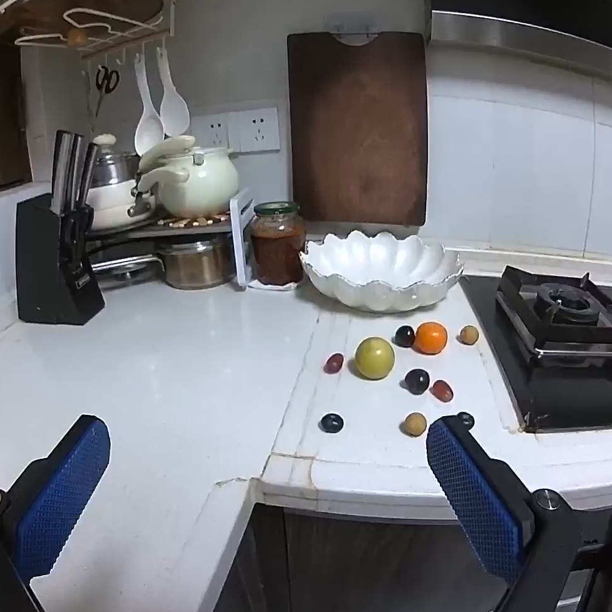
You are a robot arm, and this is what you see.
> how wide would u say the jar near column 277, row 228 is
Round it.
9 cm
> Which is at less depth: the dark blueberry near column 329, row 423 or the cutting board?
the dark blueberry
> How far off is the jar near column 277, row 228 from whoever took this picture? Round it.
66 cm
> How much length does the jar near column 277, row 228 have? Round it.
15 cm
